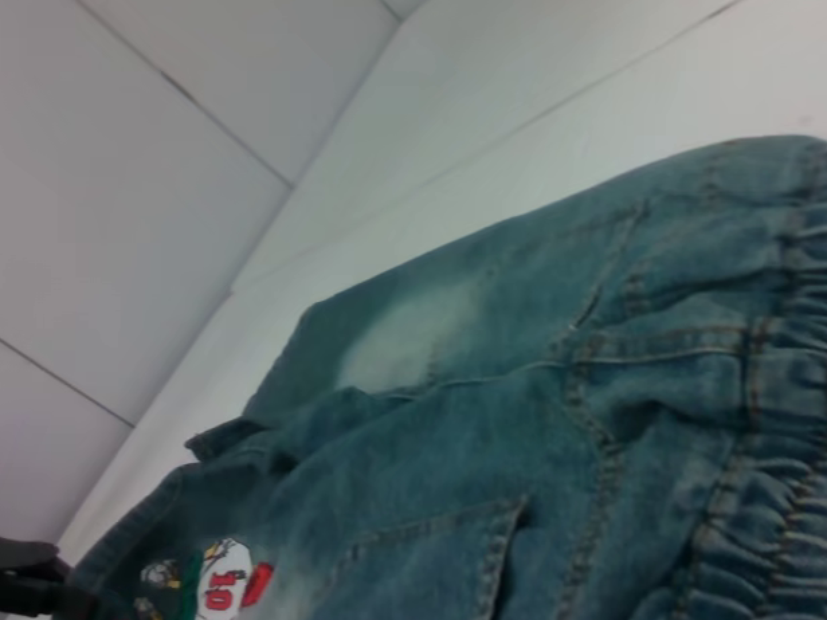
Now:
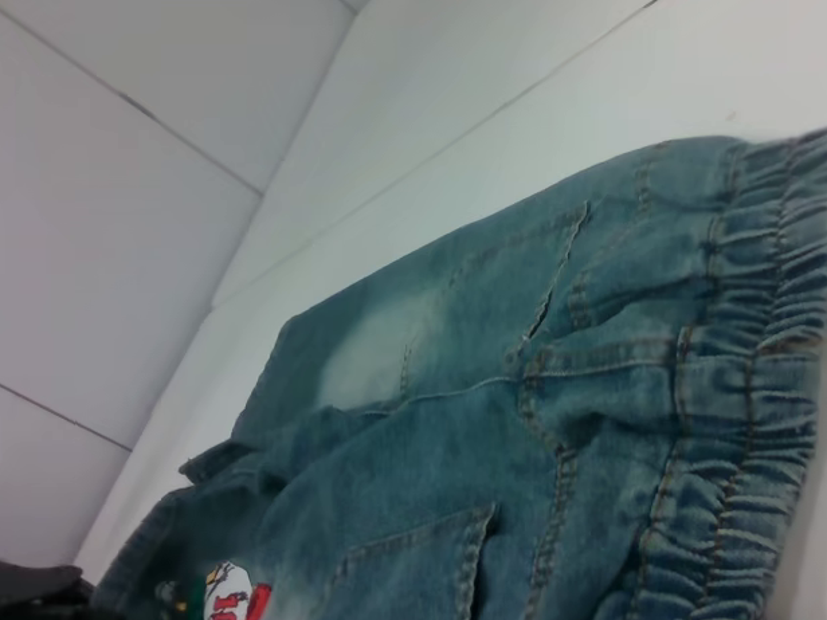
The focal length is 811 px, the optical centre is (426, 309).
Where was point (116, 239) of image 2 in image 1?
[141, 214]
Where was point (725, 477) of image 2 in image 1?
[796, 477]
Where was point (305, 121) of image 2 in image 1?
[341, 118]
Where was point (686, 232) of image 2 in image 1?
[760, 225]
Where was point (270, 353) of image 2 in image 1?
[288, 337]
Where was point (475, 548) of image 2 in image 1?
[503, 539]
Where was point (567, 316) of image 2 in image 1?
[620, 306]
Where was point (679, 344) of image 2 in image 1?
[754, 334]
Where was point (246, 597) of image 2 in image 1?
[245, 576]
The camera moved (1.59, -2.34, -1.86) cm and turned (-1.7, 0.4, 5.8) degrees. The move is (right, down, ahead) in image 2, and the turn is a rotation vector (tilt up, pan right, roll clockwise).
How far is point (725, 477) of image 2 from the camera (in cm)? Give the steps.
In image 1: (796, 477)
Lens distortion: small
Without the rotation = (796, 477) rotated by (1.7, -0.4, -5.8) degrees = (801, 414)
Disparity in x = 801 − 725 = 76 px
Pixels from centre = 801 − 426 = 375 px
Depth = (focal length × move right − pixels from centre × move ahead) ÷ disparity = (811 × 1.59 − 375 × (-1.86)) ÷ 76 = (1289.49 − (-697.5)) ÷ 76 = 1986.99 ÷ 76 = 26.1 cm
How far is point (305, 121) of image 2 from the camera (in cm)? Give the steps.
In image 1: (341, 118)
Lens distortion: small
Without the rotation = (341, 118) rotated by (1.7, -0.4, -5.8) degrees = (314, 102)
Disparity in y = 102 − 121 = -19 px
Pixels from centre = 102 − 309 = -207 px
Depth = (focal length × move down − pixels from centre × move ahead) ÷ disparity = (811 × (-2.34) − (-207) × (-1.86)) ÷ (-19) = (-1897.74 − 385.02) ÷ (-19) = -2282.76 ÷ (-19) = 120.1 cm
